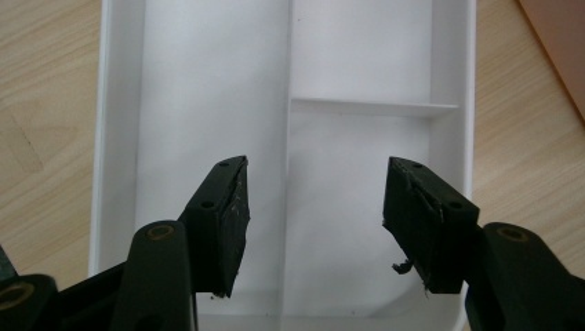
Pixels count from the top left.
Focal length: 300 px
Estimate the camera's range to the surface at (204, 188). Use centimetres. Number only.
8.1
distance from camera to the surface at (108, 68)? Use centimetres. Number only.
12.3
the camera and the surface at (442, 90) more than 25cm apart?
no
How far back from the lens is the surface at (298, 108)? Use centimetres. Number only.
14.7
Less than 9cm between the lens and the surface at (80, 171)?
no
